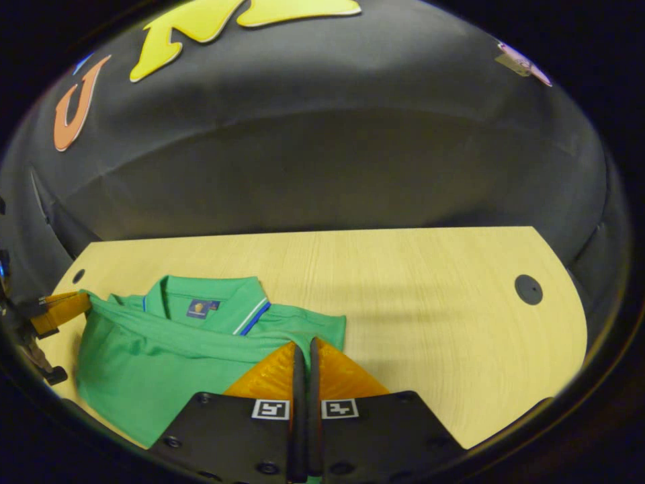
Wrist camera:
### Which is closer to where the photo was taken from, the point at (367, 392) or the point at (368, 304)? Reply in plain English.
Of the point at (367, 392) and the point at (368, 304), the lower depth value goes to the point at (367, 392).

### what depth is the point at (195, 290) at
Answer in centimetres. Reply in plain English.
The depth of the point at (195, 290) is 22 centimetres.

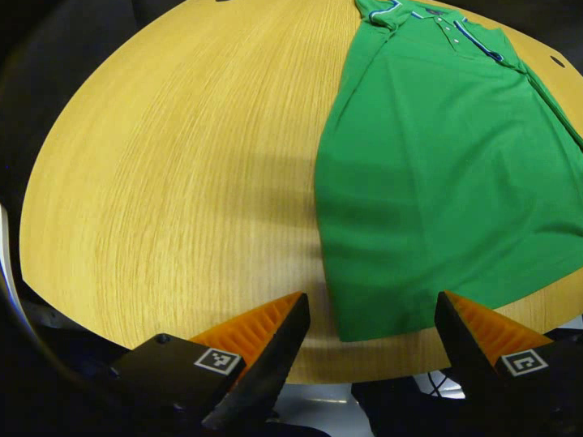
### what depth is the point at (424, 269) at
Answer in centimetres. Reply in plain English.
The depth of the point at (424, 269) is 14 centimetres.

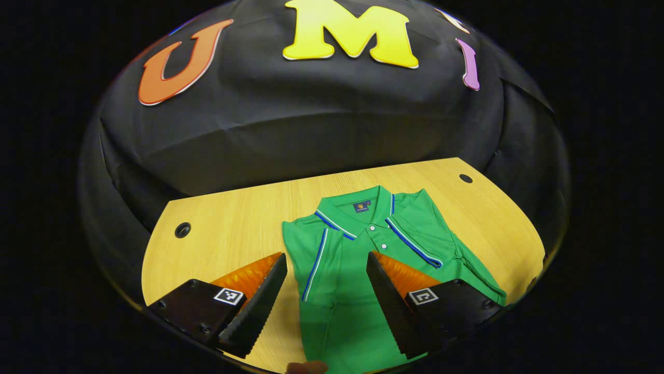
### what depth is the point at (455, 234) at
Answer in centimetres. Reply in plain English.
The depth of the point at (455, 234) is 24 centimetres.

